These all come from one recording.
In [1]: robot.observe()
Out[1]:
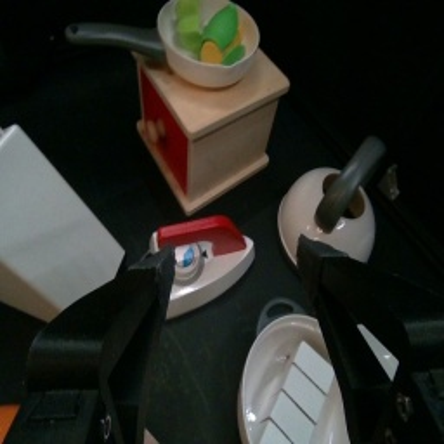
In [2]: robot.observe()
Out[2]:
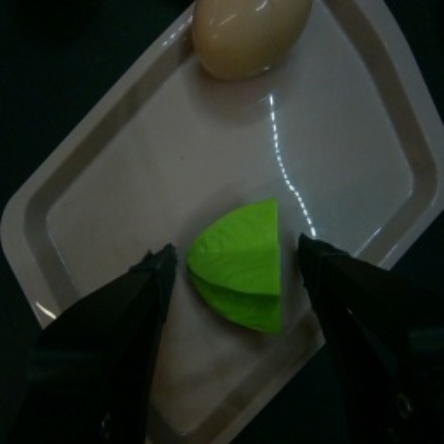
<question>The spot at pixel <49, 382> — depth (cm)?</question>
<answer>~6.9 centimeters</answer>
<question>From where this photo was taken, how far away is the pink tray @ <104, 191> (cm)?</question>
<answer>~15.0 centimeters</answer>
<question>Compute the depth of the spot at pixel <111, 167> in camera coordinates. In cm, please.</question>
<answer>~15.0 centimeters</answer>
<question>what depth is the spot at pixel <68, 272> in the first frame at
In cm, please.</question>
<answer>~25.2 centimeters</answer>
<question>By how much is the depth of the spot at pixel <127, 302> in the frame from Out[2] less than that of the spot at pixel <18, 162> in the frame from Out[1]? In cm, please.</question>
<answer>13.1 centimeters</answer>
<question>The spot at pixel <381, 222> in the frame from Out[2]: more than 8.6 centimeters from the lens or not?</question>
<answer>Yes</answer>
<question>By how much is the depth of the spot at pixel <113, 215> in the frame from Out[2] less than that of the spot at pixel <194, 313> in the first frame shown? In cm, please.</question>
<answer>15.4 centimeters</answer>
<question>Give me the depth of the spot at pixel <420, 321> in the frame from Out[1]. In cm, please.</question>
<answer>~7.3 centimeters</answer>
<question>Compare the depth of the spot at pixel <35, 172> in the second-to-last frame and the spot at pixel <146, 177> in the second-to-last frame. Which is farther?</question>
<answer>The spot at pixel <146, 177> in the second-to-last frame</answer>
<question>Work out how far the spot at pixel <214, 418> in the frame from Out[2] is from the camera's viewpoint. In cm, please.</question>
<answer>~15.3 centimeters</answer>
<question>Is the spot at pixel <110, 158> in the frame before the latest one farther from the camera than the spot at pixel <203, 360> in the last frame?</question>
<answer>Yes</answer>
